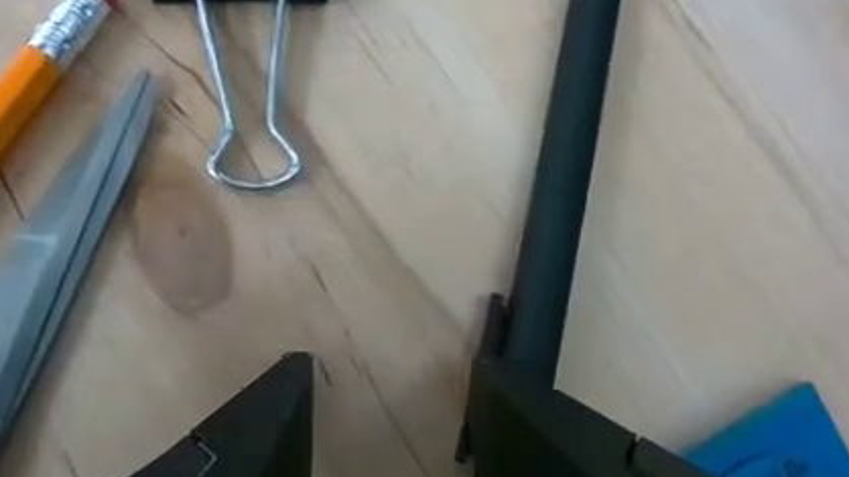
Q: How much reach is still needed along the approach axis to get level with the slim black pen seen at (567, 145)? Use cm. Use a full sentence.
A: The forward offset of the slim black pen seen at (567, 145) from the gripper's fingertips along the approach axis is 2.2 centimeters.
Q: how much do we translate the arm in the plane at right angles to the fingers to target the small blue block seen at (764, 465)
Use cm. Use a full sentence.
A: For the TCP to aim directly at the small blue block seen at (764, 465), the required in-plane correction is 6.4 centimeters to the right and 1.6 centimeters down.
Q: If I want the fingers aimed exactly at the slim black pen seen at (567, 145), how do I shift them without going forward? Use cm. Use a full sentence.
A: In its own frame, the gripper should go toward the slim black pen seen at (567, 145) by 2.9 centimeters to the right and 3.7 centimeters up.
